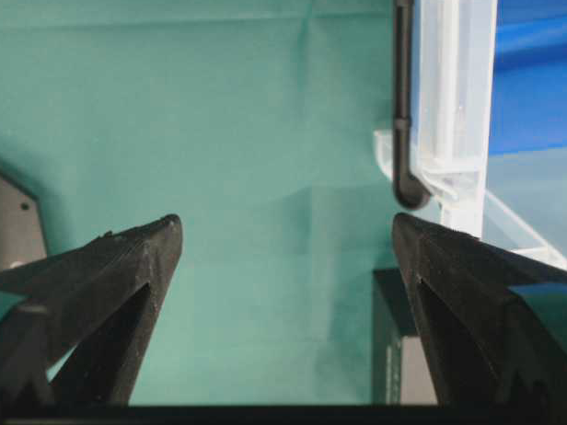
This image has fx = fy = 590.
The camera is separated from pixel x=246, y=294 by 44.1 cm.
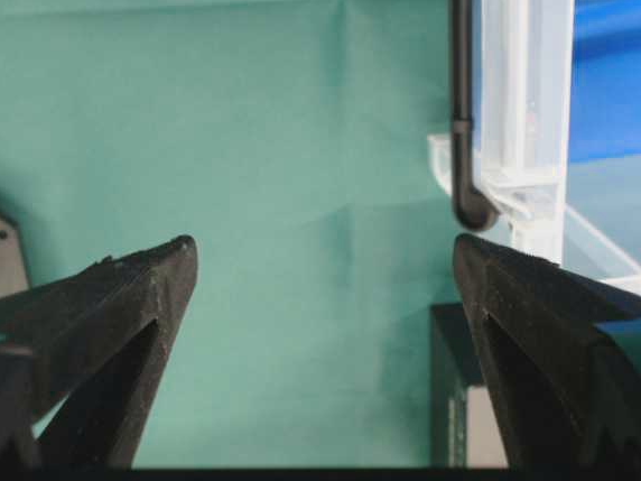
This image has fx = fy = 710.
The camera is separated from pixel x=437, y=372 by 43.6 cm.
